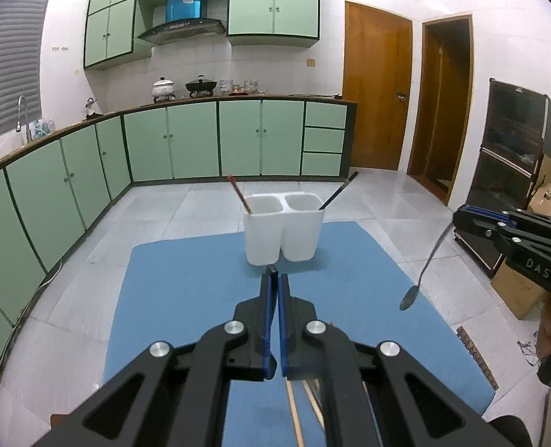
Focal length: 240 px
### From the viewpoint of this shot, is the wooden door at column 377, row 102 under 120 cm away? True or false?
False.

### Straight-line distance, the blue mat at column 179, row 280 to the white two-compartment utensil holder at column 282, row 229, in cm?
About 21.9 cm, straight-line.

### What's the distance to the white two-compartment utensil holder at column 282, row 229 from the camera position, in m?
Estimated at 0.436 m.

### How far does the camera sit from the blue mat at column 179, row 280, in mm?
Maybe 419 mm.

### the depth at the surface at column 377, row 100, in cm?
Approximately 231.8 cm.

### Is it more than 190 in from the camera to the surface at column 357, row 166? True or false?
False.

